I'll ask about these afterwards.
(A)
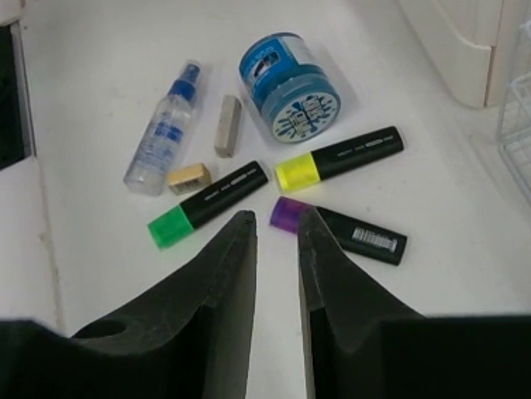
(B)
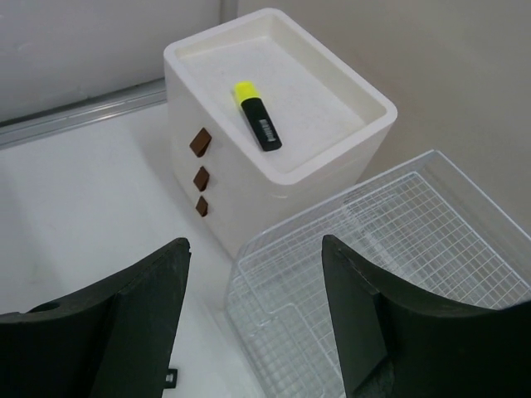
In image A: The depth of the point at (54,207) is 51 cm.
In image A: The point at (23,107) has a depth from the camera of 57 cm.
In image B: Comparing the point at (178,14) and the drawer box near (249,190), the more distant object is the point at (178,14).
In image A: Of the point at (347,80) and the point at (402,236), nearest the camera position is the point at (402,236).
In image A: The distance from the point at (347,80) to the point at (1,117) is 35 cm.
